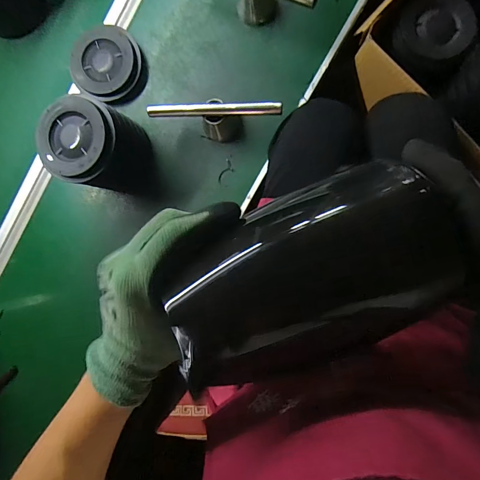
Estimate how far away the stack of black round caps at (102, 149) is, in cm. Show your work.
Endpoints: (36, 145), (152, 145)
Real size ≈ 18.0 cm
Apparent size = 152 − 36 = 116 px
Focal length ≈ 350 px
Depth = focal length × real size ÷ apparent size = 350 × 18.0 ÷ 116 = 54.3 cm
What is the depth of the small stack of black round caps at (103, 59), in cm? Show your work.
Endpoints: (108, 25), (108, 103)
Real size ≈ 13.2 cm
Apparent size = 103 − 25 = 78 px
Depth = focal length × real size ÷ apparent size = 350 × 13.2 ÷ 78 = 59.2 cm
